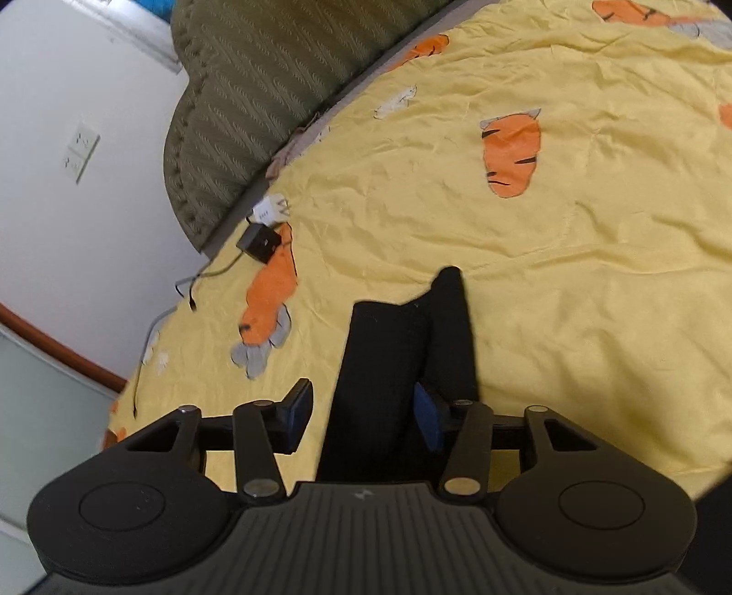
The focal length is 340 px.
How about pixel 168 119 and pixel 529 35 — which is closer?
pixel 529 35

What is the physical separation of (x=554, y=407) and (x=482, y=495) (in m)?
0.069

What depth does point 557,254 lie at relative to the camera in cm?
12.9

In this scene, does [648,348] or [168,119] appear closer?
[648,348]

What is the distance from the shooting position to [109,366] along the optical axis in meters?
1.116

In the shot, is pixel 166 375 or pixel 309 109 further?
pixel 309 109

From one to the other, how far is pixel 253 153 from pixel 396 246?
832 millimetres

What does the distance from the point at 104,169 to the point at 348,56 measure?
80.0cm

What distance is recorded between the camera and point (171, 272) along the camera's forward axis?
101.7 cm

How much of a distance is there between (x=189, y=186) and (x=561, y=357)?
1011mm

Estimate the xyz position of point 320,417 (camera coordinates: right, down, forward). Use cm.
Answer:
(-2.5, 6.5, 19.0)

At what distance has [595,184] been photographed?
12.6 cm

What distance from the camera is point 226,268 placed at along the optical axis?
0.471 meters

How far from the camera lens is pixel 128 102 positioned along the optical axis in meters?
0.682

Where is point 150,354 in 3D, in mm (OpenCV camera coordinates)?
(-468, 107, 643)

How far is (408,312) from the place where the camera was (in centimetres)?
15.7

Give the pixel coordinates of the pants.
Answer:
(394, 357)

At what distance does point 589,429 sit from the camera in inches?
3.59
